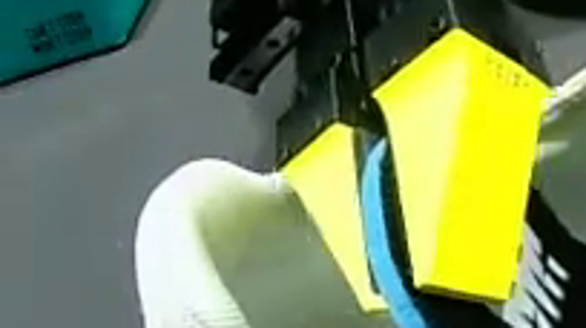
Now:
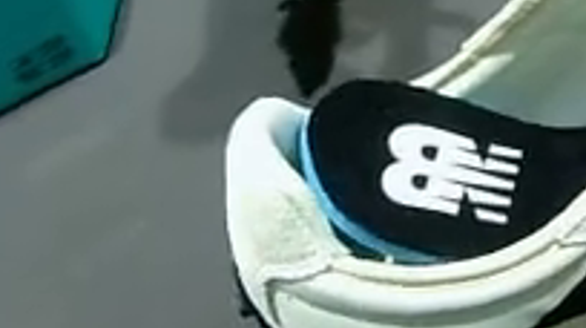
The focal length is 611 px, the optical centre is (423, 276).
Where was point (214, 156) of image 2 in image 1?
hidden
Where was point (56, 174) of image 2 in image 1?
[44, 163]
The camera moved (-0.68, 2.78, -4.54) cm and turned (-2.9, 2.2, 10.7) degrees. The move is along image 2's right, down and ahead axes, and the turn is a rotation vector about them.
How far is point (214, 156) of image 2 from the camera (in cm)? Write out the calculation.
In image 1: hidden, so can't triangulate
Depth: about 31.3 cm
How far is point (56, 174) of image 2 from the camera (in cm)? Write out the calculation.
In image 1: (44, 163)
Lens distortion: too large to triangulate
Depth: about 33.5 cm
